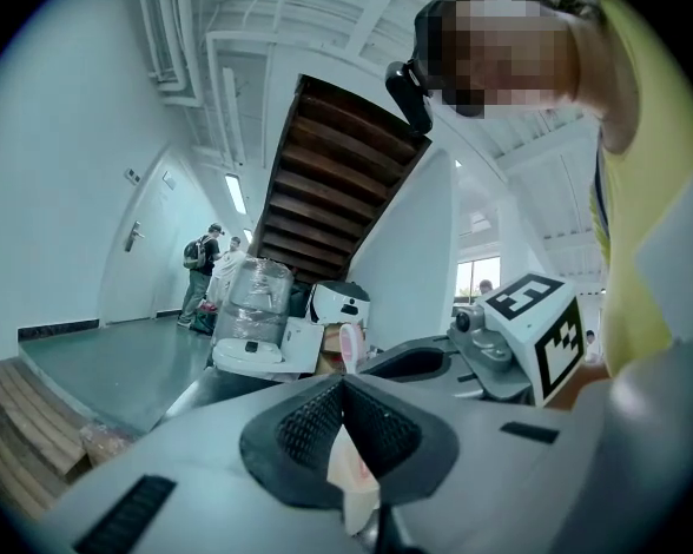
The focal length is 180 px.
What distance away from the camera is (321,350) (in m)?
1.20

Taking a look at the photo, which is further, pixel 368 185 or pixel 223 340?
pixel 368 185

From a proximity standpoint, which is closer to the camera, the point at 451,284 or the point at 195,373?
the point at 451,284

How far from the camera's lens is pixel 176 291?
2339 millimetres

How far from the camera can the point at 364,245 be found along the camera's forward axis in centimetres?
252.7

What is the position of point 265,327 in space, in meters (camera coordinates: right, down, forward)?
(-0.678, 0.420, 1.381)

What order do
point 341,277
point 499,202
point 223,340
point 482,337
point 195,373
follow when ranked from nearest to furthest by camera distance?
point 482,337 → point 223,340 → point 195,373 → point 499,202 → point 341,277

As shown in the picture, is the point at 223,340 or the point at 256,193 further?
the point at 256,193

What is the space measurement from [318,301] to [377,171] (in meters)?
1.45

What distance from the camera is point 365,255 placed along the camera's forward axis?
2389 millimetres

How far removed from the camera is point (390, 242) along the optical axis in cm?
191.1

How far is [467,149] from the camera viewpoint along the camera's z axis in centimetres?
121.8

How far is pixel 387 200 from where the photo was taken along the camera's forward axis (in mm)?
1883

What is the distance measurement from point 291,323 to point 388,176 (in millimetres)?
1725

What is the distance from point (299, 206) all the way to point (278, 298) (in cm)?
112.1

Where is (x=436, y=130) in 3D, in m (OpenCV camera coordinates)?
(0.755, -1.229, 1.163)

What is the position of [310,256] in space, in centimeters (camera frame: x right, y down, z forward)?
(-49.8, -28.9, 243.2)

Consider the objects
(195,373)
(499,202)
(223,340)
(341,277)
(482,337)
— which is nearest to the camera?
(482,337)

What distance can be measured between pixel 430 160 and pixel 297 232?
5.639 feet

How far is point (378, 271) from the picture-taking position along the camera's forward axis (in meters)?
1.96

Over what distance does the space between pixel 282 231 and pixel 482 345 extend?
7.997 feet

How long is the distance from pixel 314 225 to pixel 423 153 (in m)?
1.49

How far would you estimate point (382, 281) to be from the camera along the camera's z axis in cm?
183.8
